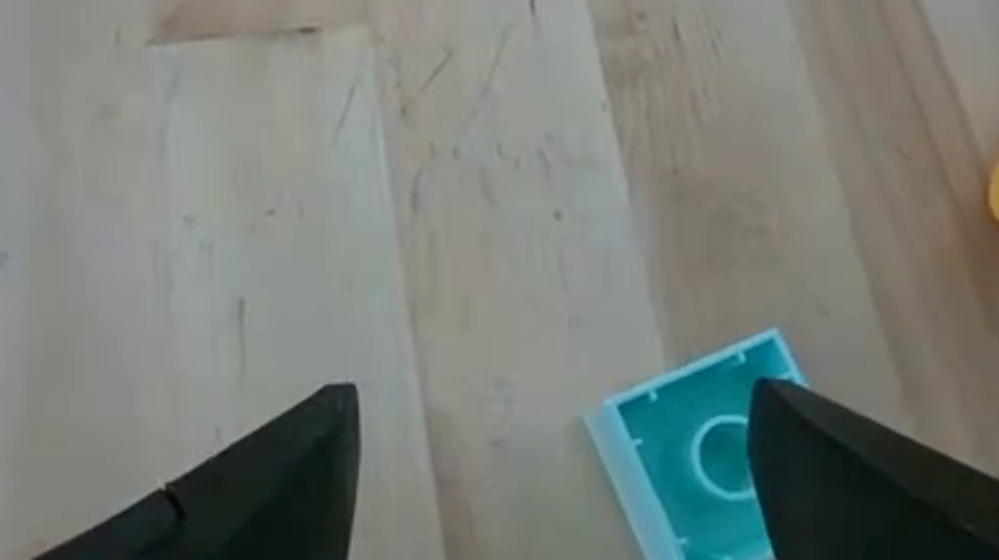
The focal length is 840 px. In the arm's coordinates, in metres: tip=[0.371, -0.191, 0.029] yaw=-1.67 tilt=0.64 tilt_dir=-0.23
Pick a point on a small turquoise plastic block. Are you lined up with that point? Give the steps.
Small turquoise plastic block: pixel (669, 429)
Where the gripper would land if it went straight down: (518, 441)
Gap right in the image ≈ 0.021 m
Gap up in the image ≈ 0.000 m
Image right, in the arm's axes = (cos(yaw), sin(yaw)) = (cos(-1.67), sin(-1.67)) = (-0.099, -0.995)
Image up, in the arm's axes = (-sin(yaw), cos(yaw)) = (0.995, -0.099)
Move = gap right × image right + gap up × image up = 0.021 × (-0.099, -0.995) + 0.000 × (0.995, -0.099) = (-0.002, -0.021) m
New position = tip + move = (0.371, -0.191) + (-0.002, -0.021) = (0.369, -0.212) m
Length of the move = √((-0.002)² + (-0.021)²) = 0.021 m
Lined up (within 0.02 m)? 0.021 ≥ 0.02, so no
